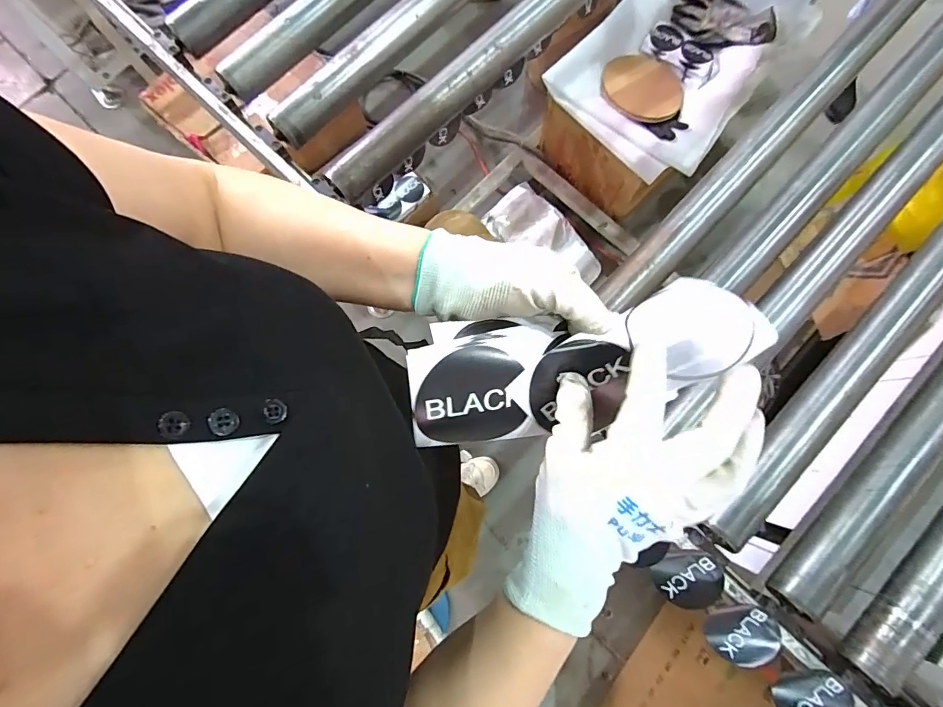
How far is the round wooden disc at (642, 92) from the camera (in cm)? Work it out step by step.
Edge pixels: (601, 89), (683, 89)
True size ≈ 19.3 cm
Apparent size = 683 − 601 = 82 px
Focal length ≈ 440 px
Distance = focal length × true size ÷ apparent size = 440 × 19.3 ÷ 82 = 103.6 cm
